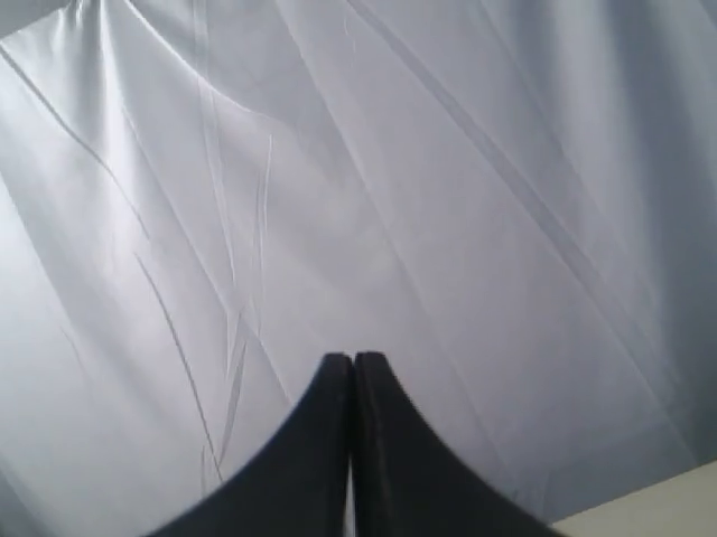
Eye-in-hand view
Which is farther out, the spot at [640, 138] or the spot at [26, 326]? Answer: the spot at [26, 326]
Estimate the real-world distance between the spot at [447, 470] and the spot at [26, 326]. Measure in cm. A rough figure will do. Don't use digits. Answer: one hundred two centimetres
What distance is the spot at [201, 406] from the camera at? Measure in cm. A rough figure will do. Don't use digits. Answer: eighty-six centimetres
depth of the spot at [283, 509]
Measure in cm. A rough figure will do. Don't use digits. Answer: six centimetres
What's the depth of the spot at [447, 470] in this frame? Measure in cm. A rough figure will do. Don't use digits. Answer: seven centimetres
